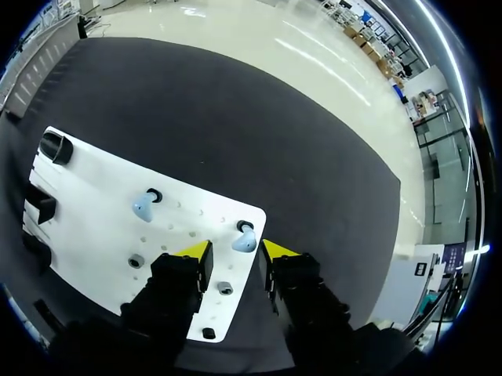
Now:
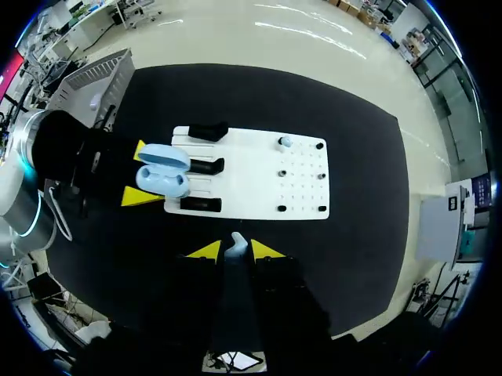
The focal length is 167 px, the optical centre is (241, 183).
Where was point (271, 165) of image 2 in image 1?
[123, 239]
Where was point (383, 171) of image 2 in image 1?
[360, 271]
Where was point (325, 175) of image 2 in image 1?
[231, 288]
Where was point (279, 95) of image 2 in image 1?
[206, 95]
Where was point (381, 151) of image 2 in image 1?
[370, 237]
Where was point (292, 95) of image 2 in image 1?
[234, 101]
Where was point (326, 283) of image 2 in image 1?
out of view
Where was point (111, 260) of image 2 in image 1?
out of view
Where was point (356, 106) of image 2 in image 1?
[356, 154]
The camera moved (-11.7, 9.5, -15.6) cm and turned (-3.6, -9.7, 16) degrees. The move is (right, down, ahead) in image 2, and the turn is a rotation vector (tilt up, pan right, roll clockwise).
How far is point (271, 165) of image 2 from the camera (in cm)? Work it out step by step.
In image 1: (123, 239)
Lens distortion: too large to triangulate
Depth ≈ 28.3 cm
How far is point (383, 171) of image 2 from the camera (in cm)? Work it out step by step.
In image 1: (360, 271)
Lens distortion: too large to triangulate
Depth ≈ 30.6 cm
